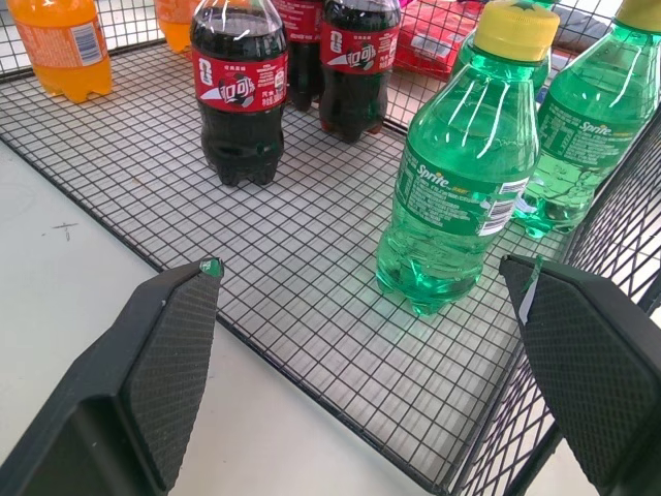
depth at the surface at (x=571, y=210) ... 28.7 cm
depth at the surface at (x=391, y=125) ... 41.4 cm
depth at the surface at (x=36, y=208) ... 28.2 cm
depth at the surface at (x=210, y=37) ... 24.4 cm
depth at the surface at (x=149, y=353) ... 6.3 cm
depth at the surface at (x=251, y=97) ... 26.2 cm
